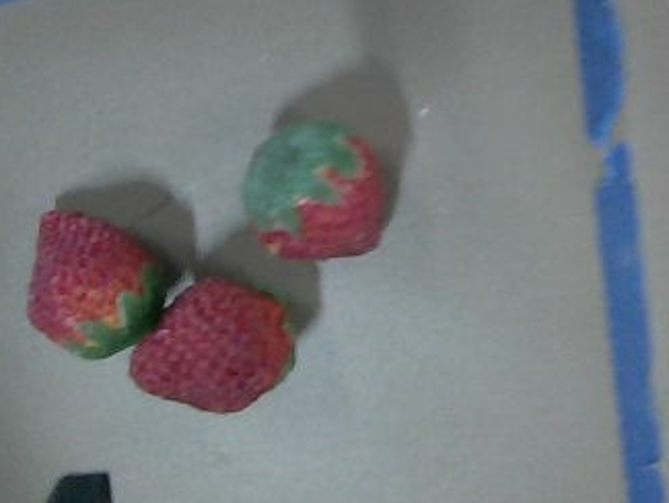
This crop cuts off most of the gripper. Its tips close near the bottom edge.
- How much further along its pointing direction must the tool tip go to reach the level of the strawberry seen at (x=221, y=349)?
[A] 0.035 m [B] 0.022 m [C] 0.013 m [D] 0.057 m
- [D] 0.057 m
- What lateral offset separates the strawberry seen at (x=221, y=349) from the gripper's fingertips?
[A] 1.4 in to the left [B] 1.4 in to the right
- [A] 1.4 in to the left
